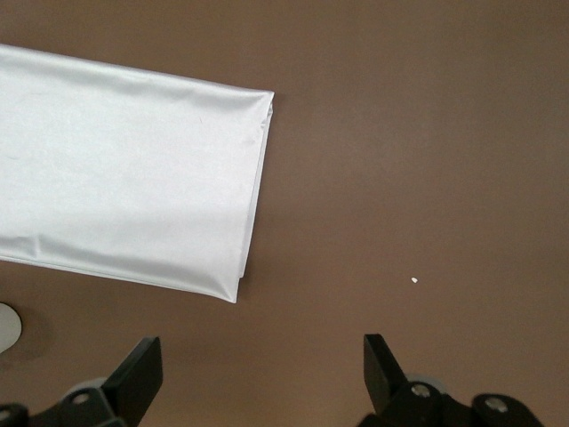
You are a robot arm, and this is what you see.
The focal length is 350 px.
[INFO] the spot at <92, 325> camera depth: 598 mm
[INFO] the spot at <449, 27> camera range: 545 mm
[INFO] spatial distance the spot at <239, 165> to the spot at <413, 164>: 287 mm
